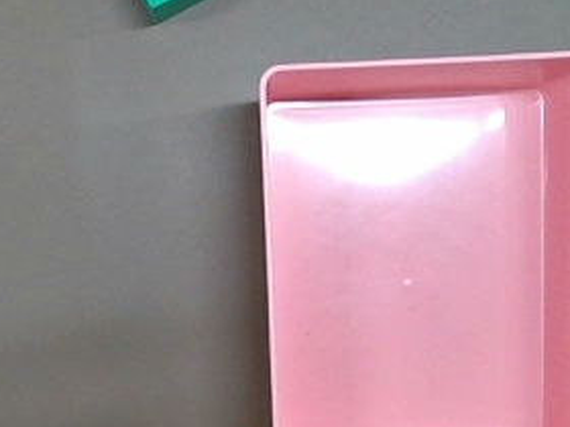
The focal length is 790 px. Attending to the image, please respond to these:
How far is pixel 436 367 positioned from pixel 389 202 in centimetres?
13.9

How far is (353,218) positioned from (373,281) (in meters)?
0.053

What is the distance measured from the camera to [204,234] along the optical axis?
0.624 m

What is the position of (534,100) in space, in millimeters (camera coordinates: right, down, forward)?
(191, -85, 648)

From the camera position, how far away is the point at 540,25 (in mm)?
648

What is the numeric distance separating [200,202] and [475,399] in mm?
276

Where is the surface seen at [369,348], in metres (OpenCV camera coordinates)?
(0.067, 0.110, 0.639)

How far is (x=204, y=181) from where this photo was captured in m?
0.623

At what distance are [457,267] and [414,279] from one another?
3.5 centimetres

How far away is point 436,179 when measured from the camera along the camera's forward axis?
0.641 metres

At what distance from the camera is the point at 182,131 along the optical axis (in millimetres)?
620

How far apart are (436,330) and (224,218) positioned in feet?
0.633

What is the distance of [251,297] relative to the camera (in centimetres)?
62.9

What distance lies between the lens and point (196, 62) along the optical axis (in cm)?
62.0

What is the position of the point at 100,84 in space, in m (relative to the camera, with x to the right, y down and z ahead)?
(-0.143, -0.099, 0.613)

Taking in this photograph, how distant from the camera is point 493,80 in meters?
0.606

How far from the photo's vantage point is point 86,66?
611 mm

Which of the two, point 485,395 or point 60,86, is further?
point 485,395

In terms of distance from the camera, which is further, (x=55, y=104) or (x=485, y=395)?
(x=485, y=395)

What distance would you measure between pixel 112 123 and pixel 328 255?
0.198 metres
